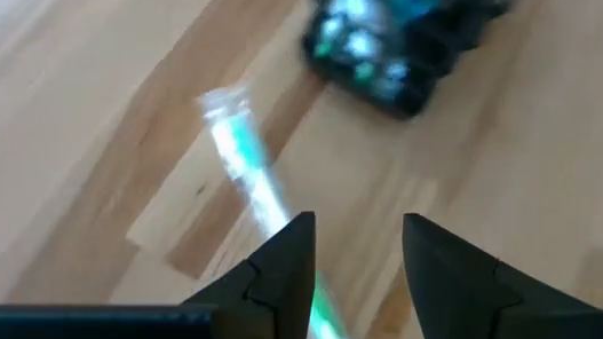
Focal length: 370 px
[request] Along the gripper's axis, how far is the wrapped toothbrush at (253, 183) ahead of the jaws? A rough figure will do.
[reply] 9 centimetres
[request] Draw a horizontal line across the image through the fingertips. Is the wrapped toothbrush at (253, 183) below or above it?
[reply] above
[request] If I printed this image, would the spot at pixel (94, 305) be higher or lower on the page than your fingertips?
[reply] lower
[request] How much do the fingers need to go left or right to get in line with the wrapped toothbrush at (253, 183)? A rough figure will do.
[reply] 5 centimetres left
